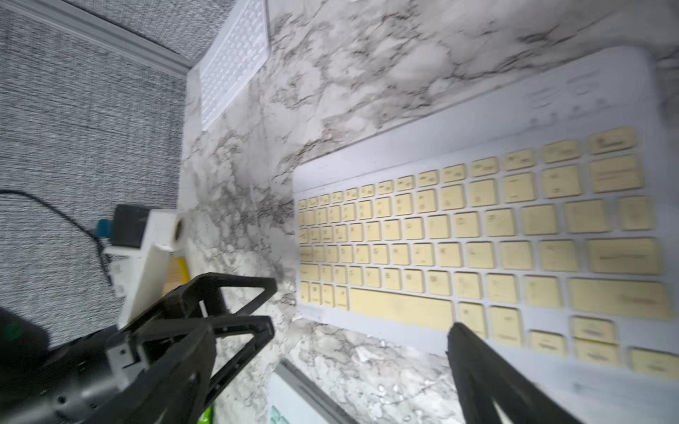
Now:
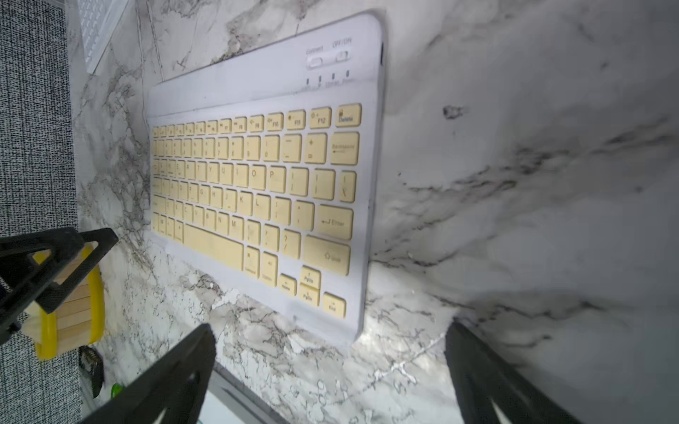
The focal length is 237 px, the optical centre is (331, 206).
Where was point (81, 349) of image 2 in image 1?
hidden
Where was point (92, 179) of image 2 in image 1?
[194, 207]
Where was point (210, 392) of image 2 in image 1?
[289, 389]
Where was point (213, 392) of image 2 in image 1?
[293, 388]
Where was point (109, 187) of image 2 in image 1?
[209, 215]
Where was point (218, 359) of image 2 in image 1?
[293, 362]
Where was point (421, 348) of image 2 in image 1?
hidden
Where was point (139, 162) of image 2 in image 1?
[238, 200]
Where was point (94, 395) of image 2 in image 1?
hidden
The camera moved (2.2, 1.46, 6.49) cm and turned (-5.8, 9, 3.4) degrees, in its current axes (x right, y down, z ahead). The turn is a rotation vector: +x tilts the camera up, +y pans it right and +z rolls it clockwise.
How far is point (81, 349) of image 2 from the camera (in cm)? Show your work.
In image 1: hidden, so can't triangulate
Depth ≈ 44.5 cm
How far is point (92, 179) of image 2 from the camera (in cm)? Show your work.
In image 1: (194, 207)
Lens distortion: small
With the camera's turn undone = (194, 207) rotated by (5.8, -9, -3.4) degrees = (138, 192)
Disparity in x = 138 − 92 = 46 px
Pixels from centre = 138 − 331 = -193 px
Depth = (focal length × move right − pixels from centre × move ahead) ÷ disparity = (237 × 2.2 − (-193) × 6.49) ÷ 46 = (521.4 − (-1252.57)) ÷ 46 = 1773.97 ÷ 46 = 38.6 cm
